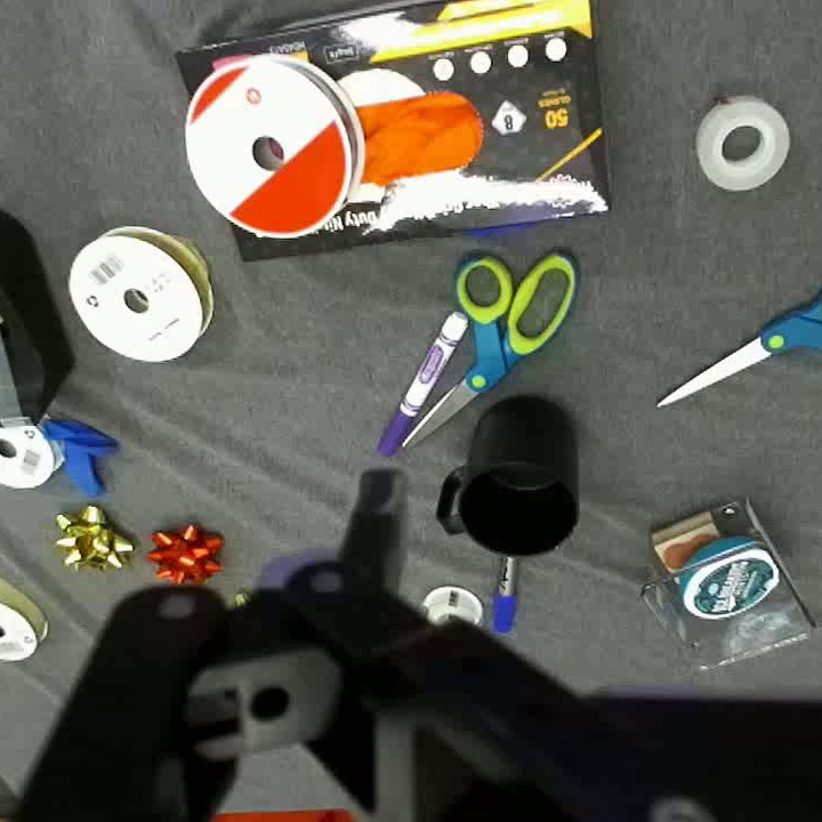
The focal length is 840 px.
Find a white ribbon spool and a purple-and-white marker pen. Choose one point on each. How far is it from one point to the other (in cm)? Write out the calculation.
White ribbon spool: at (741, 112), depth ≈ 51.9 cm
Purple-and-white marker pen: at (458, 323), depth ≈ 61.7 cm
Difference in the image plane ≈ 21.5 cm
Depth difference = 61.7 − 51.9 = 9.8 cm
Straight-line distance = √(difference in the image plane² + depth difference²) = √(21.5² + 9.8²) = 23.6 cm
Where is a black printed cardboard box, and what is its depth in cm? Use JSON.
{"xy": [504, 53], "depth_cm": 46.7}
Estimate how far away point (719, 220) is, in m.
0.56
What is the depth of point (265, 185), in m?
0.50
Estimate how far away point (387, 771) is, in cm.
9.9
